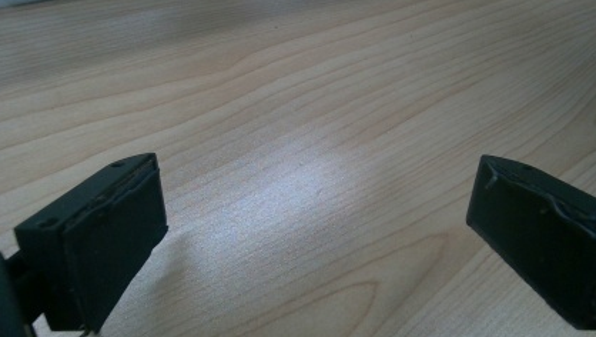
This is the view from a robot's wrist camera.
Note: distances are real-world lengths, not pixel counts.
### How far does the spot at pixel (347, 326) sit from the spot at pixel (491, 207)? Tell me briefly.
2.5 inches

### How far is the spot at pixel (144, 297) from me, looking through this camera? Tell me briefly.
Looks like 4.1 inches.

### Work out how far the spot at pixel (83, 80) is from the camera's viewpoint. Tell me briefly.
Its depth is about 5.5 inches.

